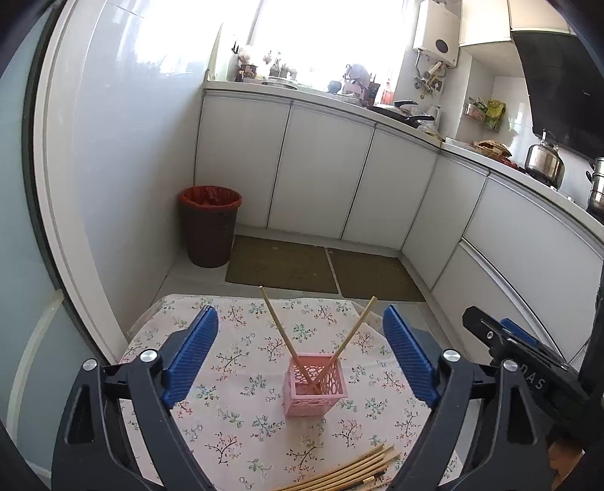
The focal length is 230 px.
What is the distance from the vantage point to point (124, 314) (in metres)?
0.507

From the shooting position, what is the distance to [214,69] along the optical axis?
745mm

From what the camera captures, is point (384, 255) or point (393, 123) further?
point (384, 255)

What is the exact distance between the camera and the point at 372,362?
43.5 centimetres

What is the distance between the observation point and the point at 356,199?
3.744 ft

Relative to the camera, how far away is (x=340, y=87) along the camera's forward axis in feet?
4.281

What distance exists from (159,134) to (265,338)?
660 mm

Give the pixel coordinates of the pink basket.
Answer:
(315, 389)

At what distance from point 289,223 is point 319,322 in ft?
2.503

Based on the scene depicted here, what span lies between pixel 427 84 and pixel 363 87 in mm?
567

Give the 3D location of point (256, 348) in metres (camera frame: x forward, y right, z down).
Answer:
(0.409, -0.086, 0.193)

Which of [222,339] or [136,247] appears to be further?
[136,247]

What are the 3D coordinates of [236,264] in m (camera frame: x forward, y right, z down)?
(1.021, -0.298, 0.078)

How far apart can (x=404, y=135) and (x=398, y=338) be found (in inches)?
45.09

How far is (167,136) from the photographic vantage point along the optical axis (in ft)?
2.050

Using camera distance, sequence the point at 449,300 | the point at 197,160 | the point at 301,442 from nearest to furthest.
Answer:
1. the point at 301,442
2. the point at 449,300
3. the point at 197,160

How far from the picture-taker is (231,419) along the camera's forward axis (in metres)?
0.279

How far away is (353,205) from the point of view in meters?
1.157
